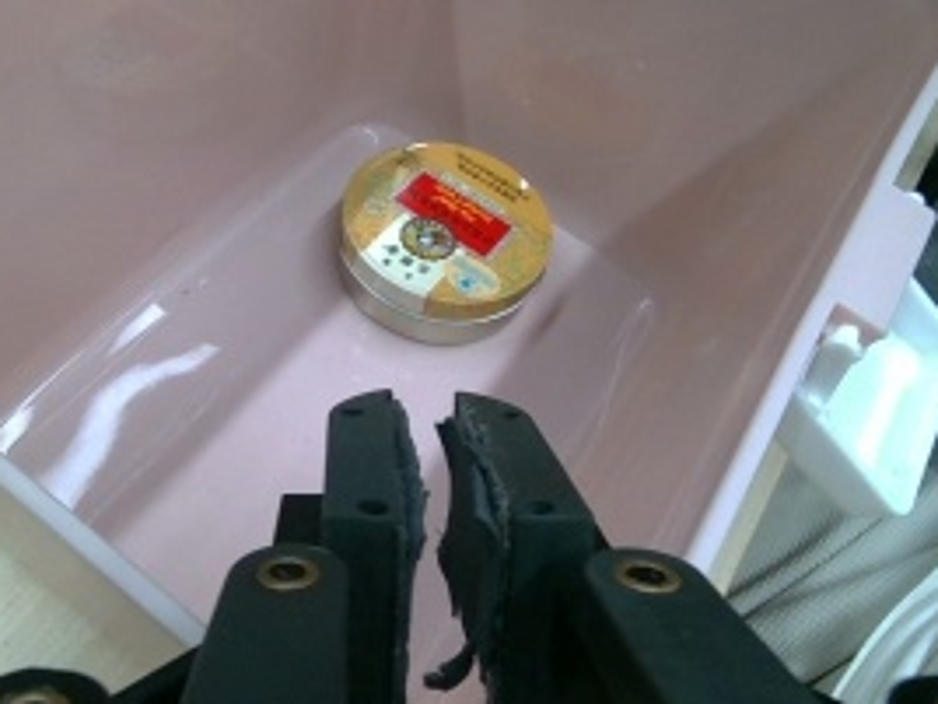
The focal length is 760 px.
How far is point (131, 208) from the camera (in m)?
0.223
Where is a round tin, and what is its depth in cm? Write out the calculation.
Pixel: (446, 218)
Opposite edges: (344, 243), (551, 243)
Size in the image = 551 - 344 = 207 px
Real size: about 6.6 cm
Depth = focal length * real size / size in the image = 760 * 6.6 / 207 = 24.2 cm
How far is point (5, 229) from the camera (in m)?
0.187
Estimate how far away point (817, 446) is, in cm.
12.5
